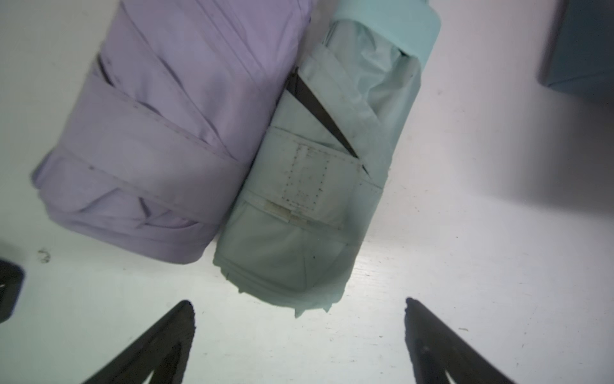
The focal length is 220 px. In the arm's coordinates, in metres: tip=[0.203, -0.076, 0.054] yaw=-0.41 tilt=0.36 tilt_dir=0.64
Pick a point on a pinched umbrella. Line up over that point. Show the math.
Pinched umbrella: at (293, 234)
Going straight down, the gripper lands at: (298, 294)
Error right in the picture ≈ -0.003 m
Error up in the picture ≈ 0.029 m
Picture right, in the arm's axes = (cos(yaw), sin(yaw)) = (cos(-0.41), sin(-0.41)) = (0.917, -0.399)
Picture up, in the arm's axes = (-sin(yaw), cos(yaw)) = (0.399, 0.917)
Move = error right · picture right + error up · picture up = -0.003 · (0.917, -0.399) + 0.029 · (0.399, 0.917) = (0.009, 0.028) m
Target = tip + move = (0.203, -0.076) + (0.009, 0.028) = (0.212, -0.048) m
Length of the move = √(0.009² + 0.028²) = 0.029 m
Lined up to begin with (within 0.02 m)? 0.029 ≥ 0.02, so no
